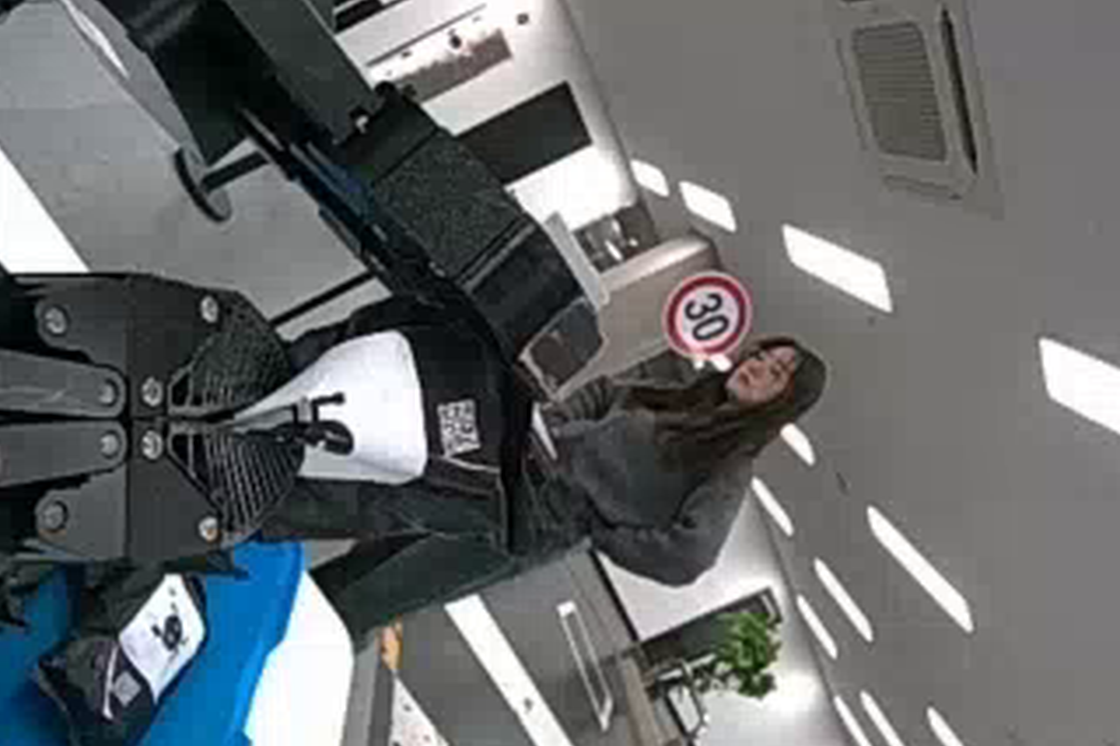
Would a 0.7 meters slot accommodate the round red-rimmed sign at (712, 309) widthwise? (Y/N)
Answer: Y
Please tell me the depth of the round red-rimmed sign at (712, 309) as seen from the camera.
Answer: about 388.7 centimeters
